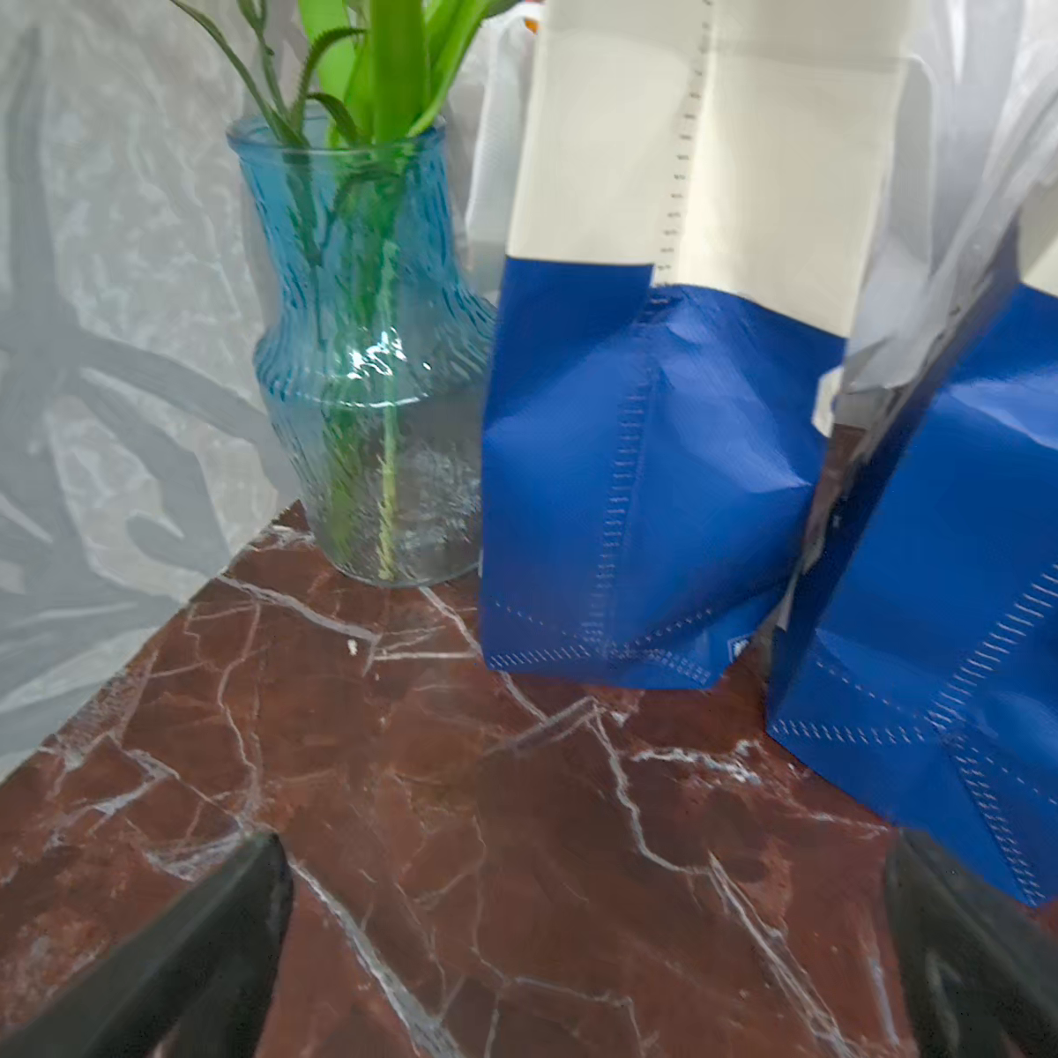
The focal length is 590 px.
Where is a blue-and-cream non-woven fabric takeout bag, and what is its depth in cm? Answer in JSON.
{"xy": [709, 122], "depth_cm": 14.6}
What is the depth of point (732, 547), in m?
0.206
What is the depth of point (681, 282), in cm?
17.5
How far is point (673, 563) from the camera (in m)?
0.215
